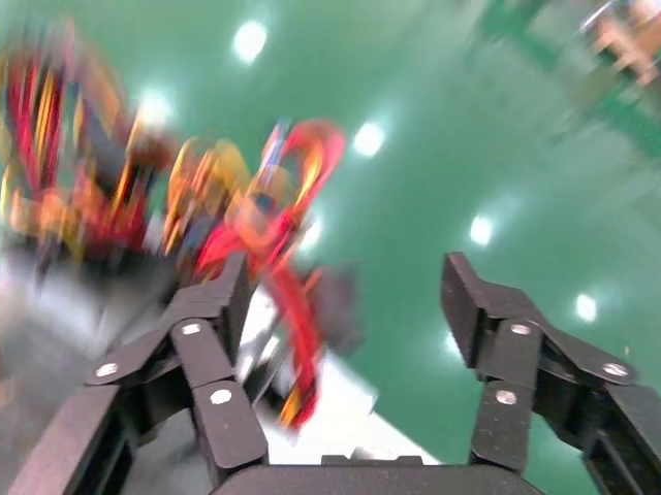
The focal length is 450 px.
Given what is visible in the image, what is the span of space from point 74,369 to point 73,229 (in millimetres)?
76

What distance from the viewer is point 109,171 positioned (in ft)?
0.68

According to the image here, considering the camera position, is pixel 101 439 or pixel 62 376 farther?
pixel 62 376

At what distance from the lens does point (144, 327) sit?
0.22 metres

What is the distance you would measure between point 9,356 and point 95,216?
0.404ft

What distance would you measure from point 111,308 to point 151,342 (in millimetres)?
131

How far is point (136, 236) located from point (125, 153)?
0.04 meters

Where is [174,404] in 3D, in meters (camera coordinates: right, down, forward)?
(-0.038, 0.038, 0.107)

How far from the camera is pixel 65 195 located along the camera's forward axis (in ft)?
0.68

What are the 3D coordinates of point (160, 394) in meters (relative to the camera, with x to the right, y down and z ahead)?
(-0.039, 0.034, 0.102)

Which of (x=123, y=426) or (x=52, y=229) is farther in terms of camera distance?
(x=52, y=229)

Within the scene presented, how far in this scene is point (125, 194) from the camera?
0.21m

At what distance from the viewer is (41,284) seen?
20.6 cm

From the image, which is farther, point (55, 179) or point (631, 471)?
point (55, 179)

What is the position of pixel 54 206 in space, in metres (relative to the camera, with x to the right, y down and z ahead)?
(-0.126, -0.019, 0.201)

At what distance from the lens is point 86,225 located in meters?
0.20

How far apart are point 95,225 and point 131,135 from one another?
0.04 metres

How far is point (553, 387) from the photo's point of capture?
4.04 inches

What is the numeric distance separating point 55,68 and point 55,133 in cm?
3.0

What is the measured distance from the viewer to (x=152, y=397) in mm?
100

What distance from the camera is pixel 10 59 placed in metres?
0.20
